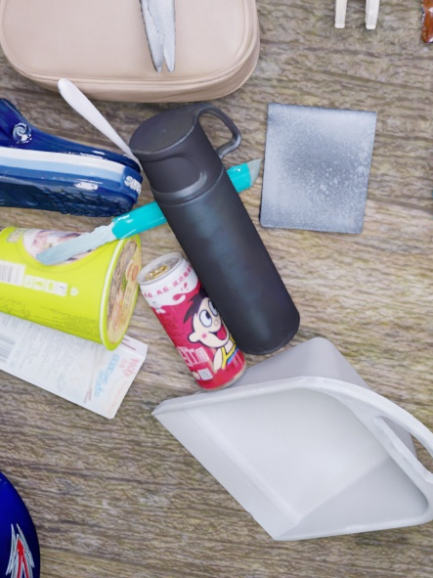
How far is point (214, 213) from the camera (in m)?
0.750
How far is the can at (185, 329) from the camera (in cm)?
86.3
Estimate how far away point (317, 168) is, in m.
0.802
